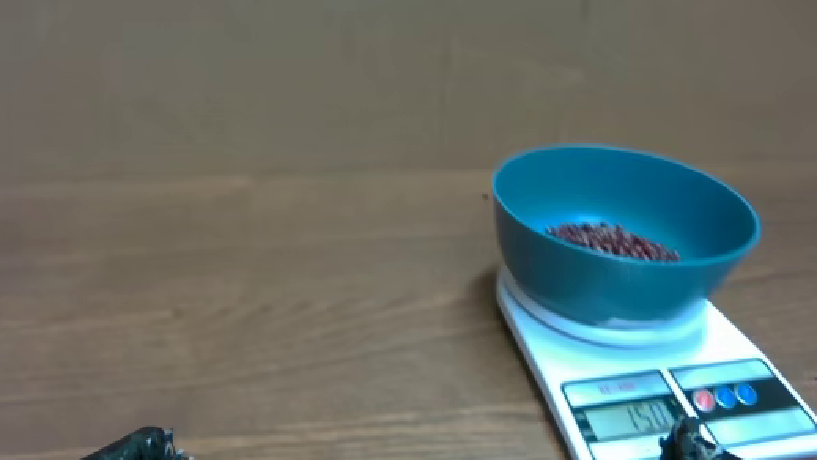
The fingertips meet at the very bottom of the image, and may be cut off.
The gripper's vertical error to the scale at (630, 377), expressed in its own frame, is 4.7 inches down.
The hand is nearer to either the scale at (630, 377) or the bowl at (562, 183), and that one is the scale.
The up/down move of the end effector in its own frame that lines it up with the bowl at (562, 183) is 1.6 inches down.
